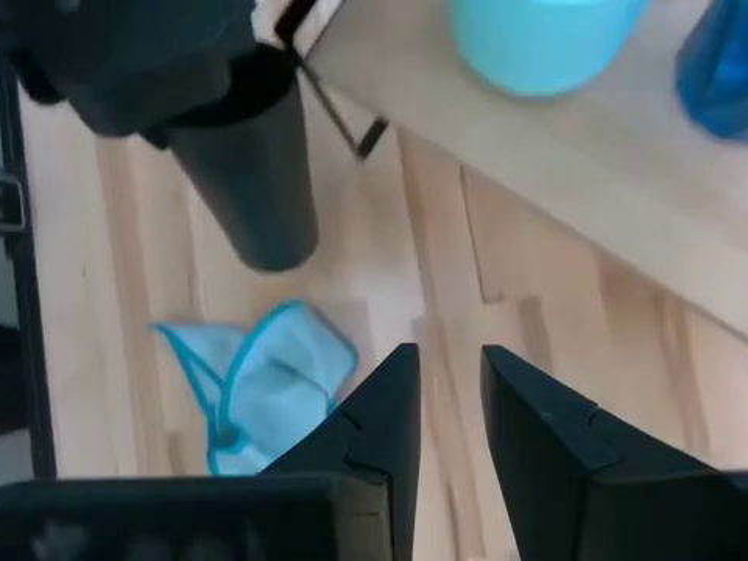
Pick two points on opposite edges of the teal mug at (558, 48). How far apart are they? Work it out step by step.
Actual span ≈ 6.8 cm
Edge pixels: (457, 48), (619, 48)
Span in pixels = 619 - 457 = 162 px
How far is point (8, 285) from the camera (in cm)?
42.6
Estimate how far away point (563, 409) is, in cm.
7.6
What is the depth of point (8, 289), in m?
0.426
